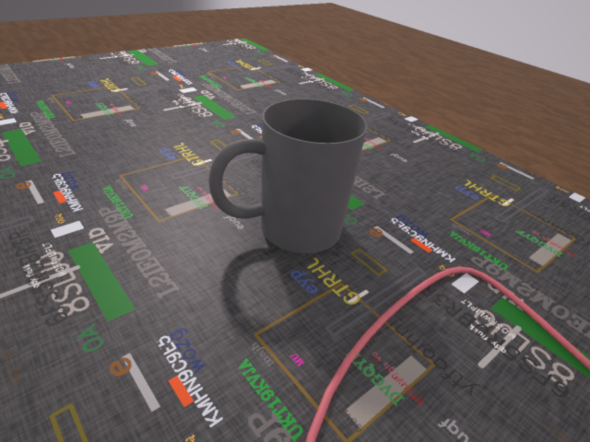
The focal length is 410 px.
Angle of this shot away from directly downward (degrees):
52
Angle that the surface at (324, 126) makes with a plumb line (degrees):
1
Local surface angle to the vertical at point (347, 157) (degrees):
1
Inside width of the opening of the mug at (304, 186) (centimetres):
7.4
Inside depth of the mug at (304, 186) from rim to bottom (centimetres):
9.6
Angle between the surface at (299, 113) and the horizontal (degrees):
89
